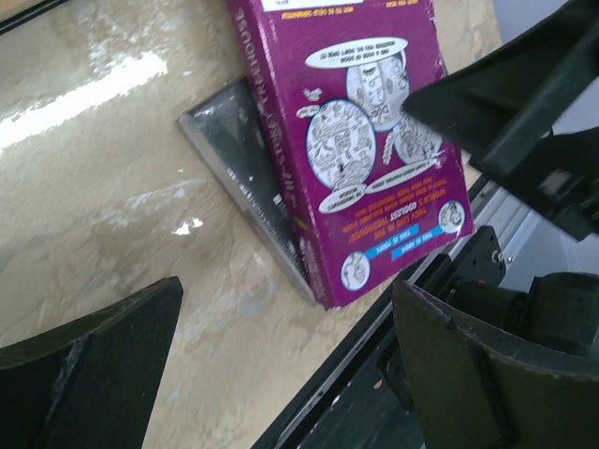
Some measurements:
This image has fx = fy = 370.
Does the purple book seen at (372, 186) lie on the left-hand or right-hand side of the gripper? Right.
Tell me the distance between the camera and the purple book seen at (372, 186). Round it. About 22 cm.
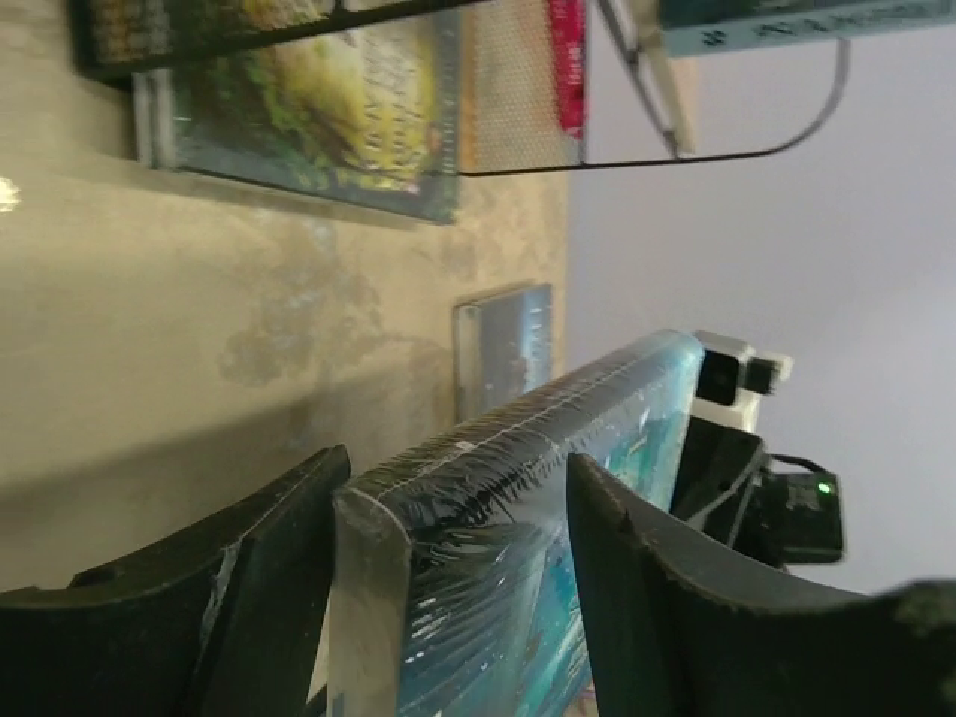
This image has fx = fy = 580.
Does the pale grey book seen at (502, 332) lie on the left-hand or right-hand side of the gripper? Right.
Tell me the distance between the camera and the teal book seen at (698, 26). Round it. About 15 cm.
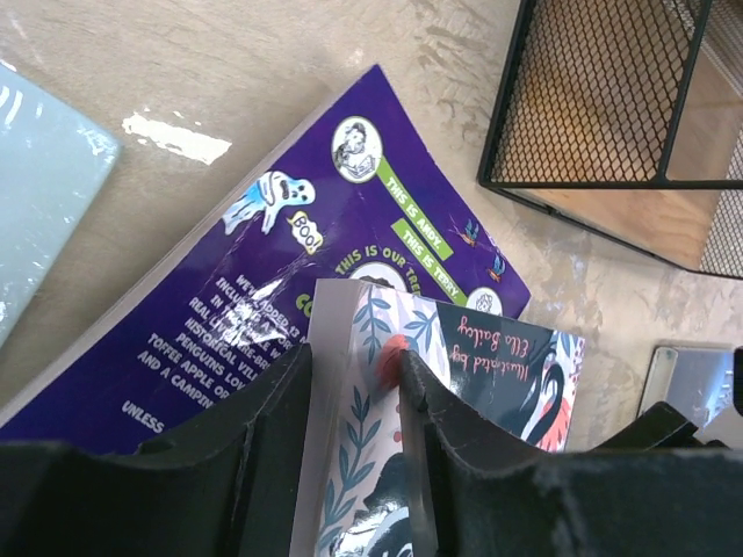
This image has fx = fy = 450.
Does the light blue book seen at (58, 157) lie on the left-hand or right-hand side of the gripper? Left.
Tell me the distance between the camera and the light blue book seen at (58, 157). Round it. About 13 cm.
